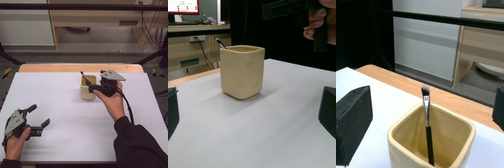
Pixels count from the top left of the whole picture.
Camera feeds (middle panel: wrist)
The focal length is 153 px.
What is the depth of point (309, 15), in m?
0.279
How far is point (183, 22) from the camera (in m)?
1.666
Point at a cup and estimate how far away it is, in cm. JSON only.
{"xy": [242, 71], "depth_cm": 31.2}
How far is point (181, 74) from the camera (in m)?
2.253
